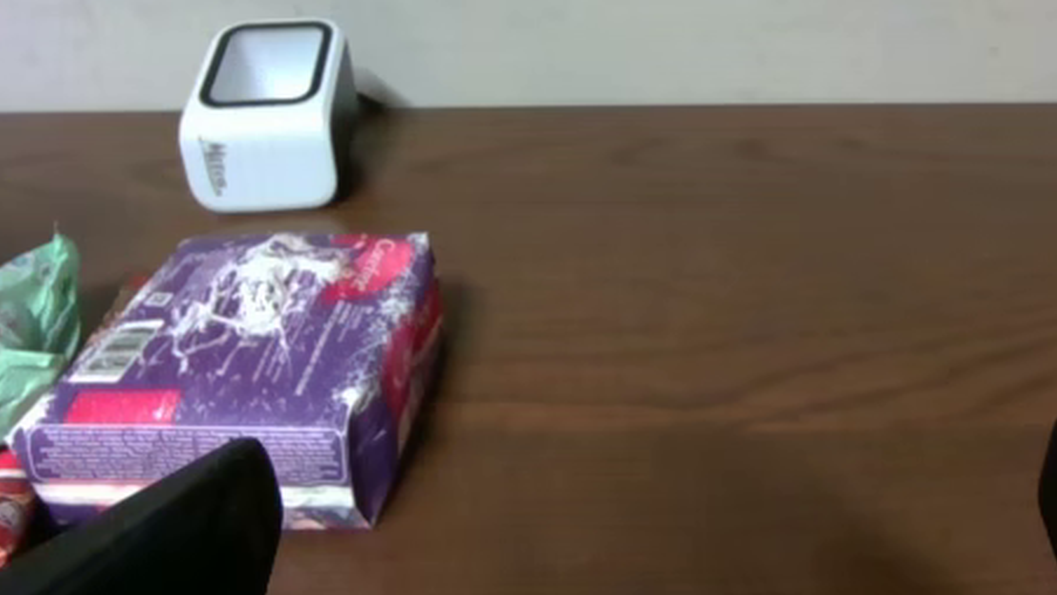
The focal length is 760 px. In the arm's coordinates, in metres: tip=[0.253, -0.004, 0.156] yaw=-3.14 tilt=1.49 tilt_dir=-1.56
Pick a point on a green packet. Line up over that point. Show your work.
Green packet: pixel (1, 354)
Spot straight below the gripper: below the image
Offset right in the image ≈ -0.257 m
Offset up in the image ≈ 0.165 m
Image right, in the arm's axes = (cos(yaw), sin(yaw)) = (cos(-3.14), sin(-3.14)) = (-1.000, -0.002)
Image up, in the arm's axes = (-sin(yaw), cos(yaw)) = (0.002, -1.000)
Move = offset right × image right + offset up × image up = -0.257 × (-1.000, -0.002) + 0.165 × (0.002, -1.000) = (0.257, -0.164) m
New position = tip + move = (0.253, -0.004) + (0.257, -0.164) = (0.510, -0.168) m
Distance to move = √(0.257² + (-0.164)²) = 0.305 m
Lined up to begin with (within 0.02 m)? 0.305 ≥ 0.02, so no
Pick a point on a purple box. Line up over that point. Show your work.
Purple box: pixel (266, 345)
Spot straight below the gripper: below the image
Offset right in the image ≈ -0.140 m
Offset up in the image ≈ 0.151 m
Image right, in the arm's axes = (cos(yaw), sin(yaw)) = (cos(-3.14), sin(-3.14)) = (-1.000, -0.002)
Image up, in the arm's axes = (-sin(yaw), cos(yaw)) = (0.002, -1.000)
Move = offset right × image right + offset up × image up = -0.140 × (-1.000, -0.002) + 0.151 × (0.002, -1.000) = (0.140, -0.151) m
New position = tip + move = (0.253, -0.004) + (0.140, -0.151) = (0.393, -0.155) m
Distance to move = √(0.140² + (-0.151)²) = 0.206 m
Lined up to begin with (within 0.02 m)? 0.206 ≥ 0.02, so no
